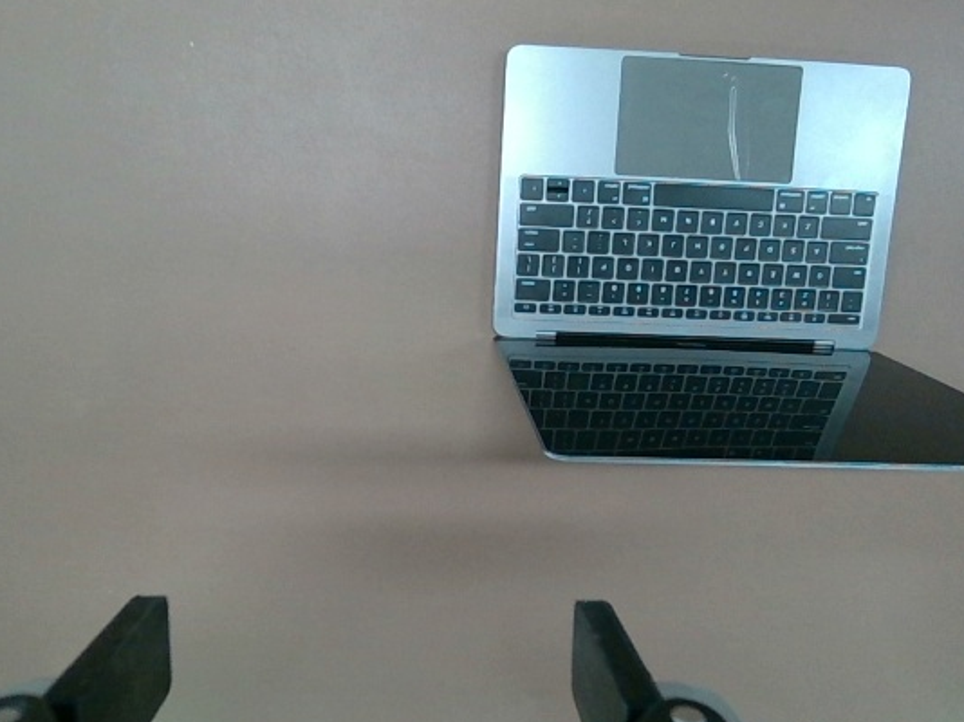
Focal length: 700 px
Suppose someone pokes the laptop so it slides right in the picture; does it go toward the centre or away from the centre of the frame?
away from the centre
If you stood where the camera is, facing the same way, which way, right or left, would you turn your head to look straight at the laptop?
right
